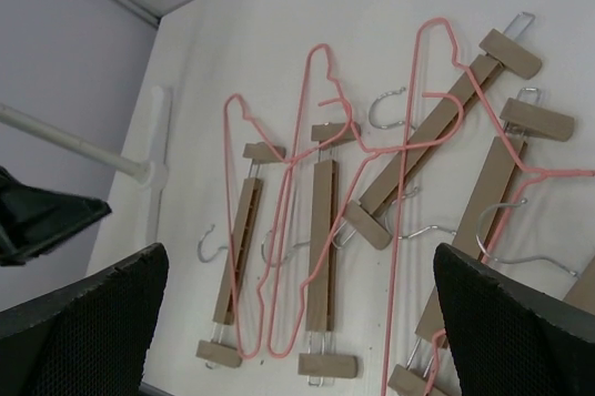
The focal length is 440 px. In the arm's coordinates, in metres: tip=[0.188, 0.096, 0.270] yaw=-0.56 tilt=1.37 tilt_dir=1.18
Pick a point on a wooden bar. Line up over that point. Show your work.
Wooden bar: pixel (246, 213)
Going straight down, the gripper lands at: (510, 330)
Offset right in the picture ≈ -0.286 m
Offset up in the picture ≈ 0.164 m
Picture right, in the arm's axes = (cos(yaw), sin(yaw)) = (cos(-0.56), sin(-0.56)) = (0.847, -0.531)
Picture up, in the arm's axes = (-sin(yaw), cos(yaw)) = (0.531, 0.847)
Move = offset right * picture right + offset up * picture up = -0.286 * (0.847, -0.531) + 0.164 * (0.531, 0.847) = (-0.155, 0.291) m
Target = tip + move = (0.188, 0.096) + (-0.155, 0.291) = (0.033, 0.387) m
Length of the move = sqrt((-0.155)^2 + 0.291^2) = 0.330 m
Lined up to begin with (within 0.02 m)? 0.330 >= 0.02, so no
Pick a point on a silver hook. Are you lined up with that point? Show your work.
Silver hook: pixel (523, 202)
Going straight down, the gripper lands at: (510, 330)
Offset right in the picture ≈ 0.031 m
Offset up in the picture ≈ 0.095 m
Picture right, in the arm's axes = (cos(yaw), sin(yaw)) = (cos(-0.56), sin(-0.56)) = (0.847, -0.531)
Picture up, in the arm's axes = (-sin(yaw), cos(yaw)) = (0.531, 0.847)
Move = offset right * picture right + offset up * picture up = 0.031 * (0.847, -0.531) + 0.095 * (0.531, 0.847) = (0.077, 0.064) m
Target = tip + move = (0.188, 0.096) + (0.077, 0.064) = (0.265, 0.160) m
Length of the move = sqrt(0.077^2 + 0.064^2) = 0.100 m
Lined up (within 0.02 m)? 0.100 >= 0.02, so no
